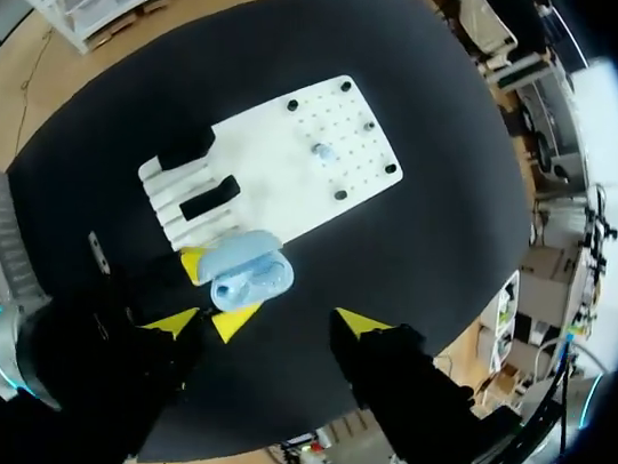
Question: So how far away from us is point (x=123, y=92) in this picture? In cm, please. Return JSON.
Answer: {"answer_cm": 20.8}

Question: Along the viewing direction, how far away is point (x=392, y=173)? In cm, please. Return JSON.
Answer: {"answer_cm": 29.8}

Question: I'm checking: point (x=402, y=90) further than 70 centimeters from the camera? Return JSON.
Answer: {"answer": false}

Question: How far into the scene is point (x=154, y=36), counting from the camera? In cm, please. Return JSON.
Answer: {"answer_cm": 20.8}

Question: Give me the range from the camera to point (x=185, y=66). In cm, please. Return JSON.
Answer: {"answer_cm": 22.7}

Question: So how far is point (x=185, y=66) from point (x=396, y=120)? In cm, please. Return JSON.
Answer: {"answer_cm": 29.7}

Question: What distance separates point (x=297, y=218) from point (x=123, y=92)? In cm, please. Return JSON.
Answer: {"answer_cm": 29.0}

Question: What is the depth value of point (x=396, y=120)? In cm, please. Return JSON.
Answer: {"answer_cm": 30.4}

